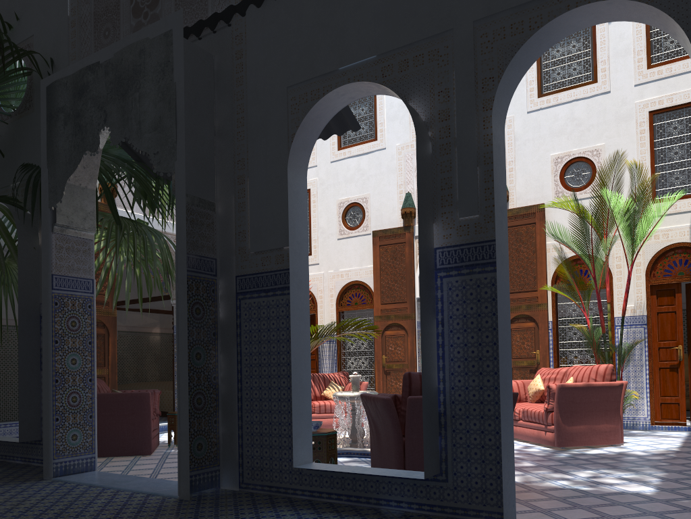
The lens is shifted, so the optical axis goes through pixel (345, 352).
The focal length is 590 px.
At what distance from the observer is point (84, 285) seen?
12.1 ft

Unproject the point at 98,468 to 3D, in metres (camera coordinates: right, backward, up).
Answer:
(-1.86, -4.44, -0.87)

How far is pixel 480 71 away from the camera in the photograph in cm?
236

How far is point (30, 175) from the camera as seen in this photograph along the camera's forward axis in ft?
13.2

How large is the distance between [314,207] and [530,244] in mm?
3216

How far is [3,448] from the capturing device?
4299 millimetres

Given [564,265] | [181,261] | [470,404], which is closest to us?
[470,404]

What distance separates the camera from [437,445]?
2.42 m

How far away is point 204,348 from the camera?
3.05 m

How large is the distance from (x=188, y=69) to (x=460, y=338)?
6.50 ft

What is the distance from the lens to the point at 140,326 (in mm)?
10086

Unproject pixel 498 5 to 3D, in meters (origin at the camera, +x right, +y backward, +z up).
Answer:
(0.60, -2.32, 1.36)

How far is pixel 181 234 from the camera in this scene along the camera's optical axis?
288 centimetres

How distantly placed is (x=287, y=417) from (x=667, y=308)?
489cm

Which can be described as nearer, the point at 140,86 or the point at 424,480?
the point at 424,480

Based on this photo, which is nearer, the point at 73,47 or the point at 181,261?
the point at 181,261

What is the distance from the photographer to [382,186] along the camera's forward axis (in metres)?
7.91

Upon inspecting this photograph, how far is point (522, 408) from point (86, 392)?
374 cm

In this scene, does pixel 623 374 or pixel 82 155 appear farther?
pixel 623 374

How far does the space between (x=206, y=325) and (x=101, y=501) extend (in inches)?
39.2

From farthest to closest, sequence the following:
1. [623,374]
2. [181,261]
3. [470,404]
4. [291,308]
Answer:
[623,374]
[181,261]
[291,308]
[470,404]

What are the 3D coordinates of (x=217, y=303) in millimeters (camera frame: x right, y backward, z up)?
(-679, -3139, 265)

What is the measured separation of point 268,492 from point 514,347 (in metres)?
4.65
